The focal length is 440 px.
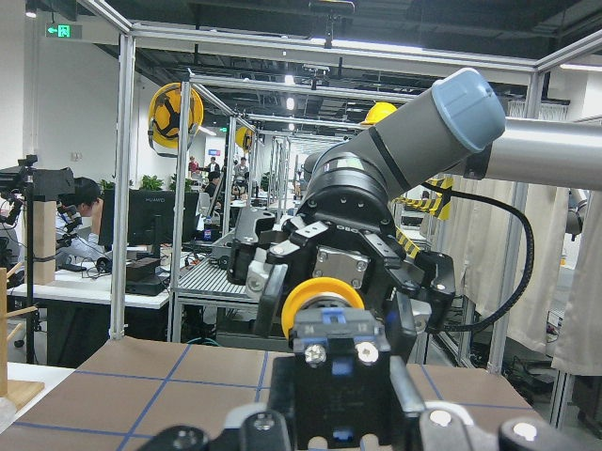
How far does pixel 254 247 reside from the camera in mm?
246

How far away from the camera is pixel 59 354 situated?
2.096 m

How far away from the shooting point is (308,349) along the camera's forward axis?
13.6 cm

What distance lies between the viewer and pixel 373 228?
0.295 meters

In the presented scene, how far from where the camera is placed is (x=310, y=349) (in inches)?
5.35

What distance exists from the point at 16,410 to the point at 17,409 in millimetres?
25

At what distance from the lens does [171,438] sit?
107mm

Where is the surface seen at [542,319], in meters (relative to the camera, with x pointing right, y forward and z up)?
(1.258, 2.297, -0.490)

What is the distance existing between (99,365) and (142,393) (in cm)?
20.3

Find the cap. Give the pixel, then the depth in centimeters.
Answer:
[320,296], 19.3 centimeters

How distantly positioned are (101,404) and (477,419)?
35.19 inches

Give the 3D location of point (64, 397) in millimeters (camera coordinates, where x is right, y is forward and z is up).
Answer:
(-551, 1002, -394)

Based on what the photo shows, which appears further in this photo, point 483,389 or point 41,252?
point 41,252

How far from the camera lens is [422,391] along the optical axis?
3.908ft

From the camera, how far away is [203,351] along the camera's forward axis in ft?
4.333

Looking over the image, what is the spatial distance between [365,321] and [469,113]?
0.294 metres

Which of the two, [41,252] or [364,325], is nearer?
[364,325]

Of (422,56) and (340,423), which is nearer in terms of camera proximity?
(340,423)
